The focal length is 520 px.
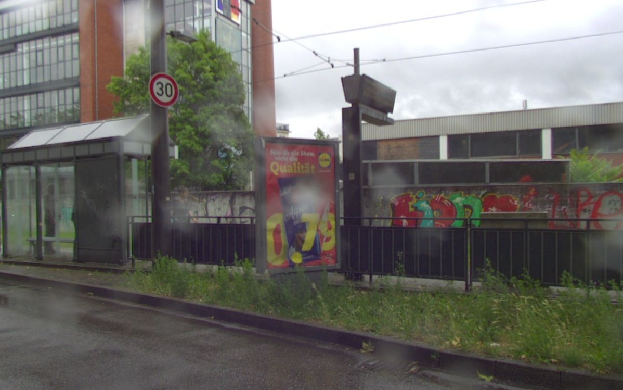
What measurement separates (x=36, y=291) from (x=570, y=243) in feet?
29.3

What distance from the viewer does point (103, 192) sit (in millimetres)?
10449

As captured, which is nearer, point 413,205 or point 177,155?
point 177,155

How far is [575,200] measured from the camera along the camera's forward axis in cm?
1620

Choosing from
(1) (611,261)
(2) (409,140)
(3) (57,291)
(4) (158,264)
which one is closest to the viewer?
(1) (611,261)

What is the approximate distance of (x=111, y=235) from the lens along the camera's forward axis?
411 inches

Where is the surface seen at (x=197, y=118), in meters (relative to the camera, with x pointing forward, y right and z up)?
(31.15, -6.95, 4.49)

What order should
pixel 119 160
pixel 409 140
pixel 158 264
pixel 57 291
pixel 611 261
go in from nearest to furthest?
1. pixel 611 261
2. pixel 158 264
3. pixel 57 291
4. pixel 119 160
5. pixel 409 140

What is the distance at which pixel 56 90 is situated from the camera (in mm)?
38026

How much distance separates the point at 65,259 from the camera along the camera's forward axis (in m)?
11.3

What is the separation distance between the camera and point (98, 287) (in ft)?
28.5

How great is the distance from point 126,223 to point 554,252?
776 centimetres

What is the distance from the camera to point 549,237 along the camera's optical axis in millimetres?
6921

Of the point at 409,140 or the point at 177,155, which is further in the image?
the point at 409,140

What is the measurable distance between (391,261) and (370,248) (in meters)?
0.39

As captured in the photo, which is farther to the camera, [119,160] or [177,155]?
[177,155]

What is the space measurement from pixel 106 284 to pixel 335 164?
4.57m

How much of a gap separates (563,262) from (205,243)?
5.67 meters

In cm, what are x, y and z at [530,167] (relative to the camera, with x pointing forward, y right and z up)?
(1998, 809, 100)

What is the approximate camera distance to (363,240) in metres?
7.95

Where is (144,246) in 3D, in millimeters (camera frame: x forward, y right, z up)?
(9870, -3245, -967)

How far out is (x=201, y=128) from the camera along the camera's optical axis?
35.8 metres

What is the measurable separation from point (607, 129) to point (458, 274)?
2098cm
